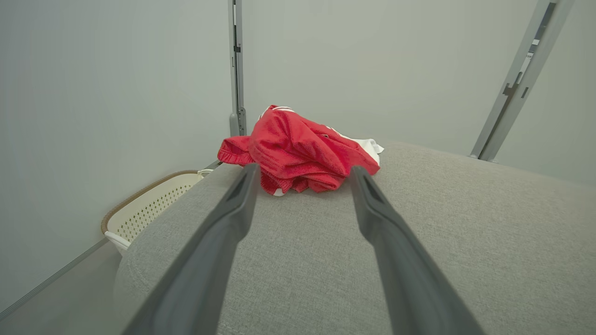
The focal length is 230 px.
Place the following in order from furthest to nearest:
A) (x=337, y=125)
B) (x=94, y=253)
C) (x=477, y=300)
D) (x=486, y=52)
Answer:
(x=337, y=125) > (x=486, y=52) > (x=94, y=253) > (x=477, y=300)

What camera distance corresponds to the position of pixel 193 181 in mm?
707

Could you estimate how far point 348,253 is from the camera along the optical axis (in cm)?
25.6

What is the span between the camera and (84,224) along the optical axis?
0.495 metres

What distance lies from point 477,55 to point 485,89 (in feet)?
0.376

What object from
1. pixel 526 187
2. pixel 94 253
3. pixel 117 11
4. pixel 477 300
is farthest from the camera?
pixel 94 253

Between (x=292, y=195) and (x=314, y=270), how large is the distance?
4.46 inches

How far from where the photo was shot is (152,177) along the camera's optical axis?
0.644 m

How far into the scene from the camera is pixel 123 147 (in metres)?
0.541

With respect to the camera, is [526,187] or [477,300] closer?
[477,300]

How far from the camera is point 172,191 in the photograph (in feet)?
2.140

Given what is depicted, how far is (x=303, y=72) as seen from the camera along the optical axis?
909 millimetres

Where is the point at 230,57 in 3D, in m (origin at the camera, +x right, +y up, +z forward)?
(-0.251, 0.386, 0.848)

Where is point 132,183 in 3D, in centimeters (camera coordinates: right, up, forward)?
(-43.4, -6.2, 58.9)

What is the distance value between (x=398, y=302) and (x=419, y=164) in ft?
1.400

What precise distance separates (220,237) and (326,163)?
24.6 centimetres

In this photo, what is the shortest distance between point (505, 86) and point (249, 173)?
95.3 centimetres

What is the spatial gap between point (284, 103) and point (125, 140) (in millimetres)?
608

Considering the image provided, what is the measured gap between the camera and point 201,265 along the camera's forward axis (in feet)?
0.205

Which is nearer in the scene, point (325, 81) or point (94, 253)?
point (94, 253)

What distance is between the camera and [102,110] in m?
0.477

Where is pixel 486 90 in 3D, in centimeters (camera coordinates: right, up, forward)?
(62.6, 22.7, 72.7)

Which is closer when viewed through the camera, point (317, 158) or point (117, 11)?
point (317, 158)
